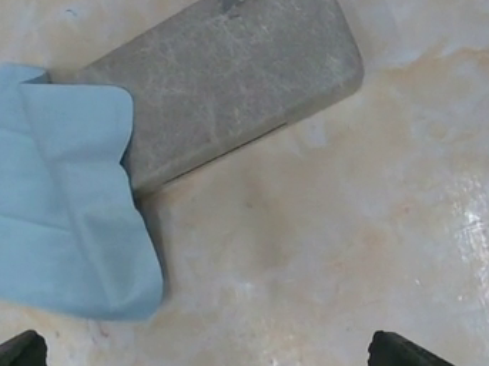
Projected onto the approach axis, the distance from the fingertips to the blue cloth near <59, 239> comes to 13.8 cm.
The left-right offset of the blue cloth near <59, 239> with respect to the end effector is 9.2 cm to the left.
